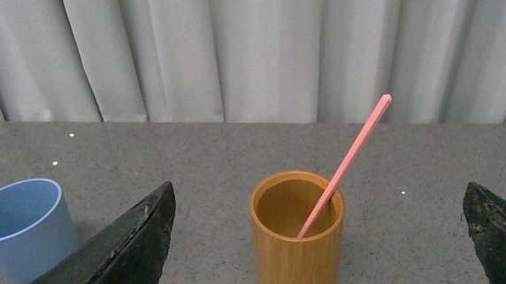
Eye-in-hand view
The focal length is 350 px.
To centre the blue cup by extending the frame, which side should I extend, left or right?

left

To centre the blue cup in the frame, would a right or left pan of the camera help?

left

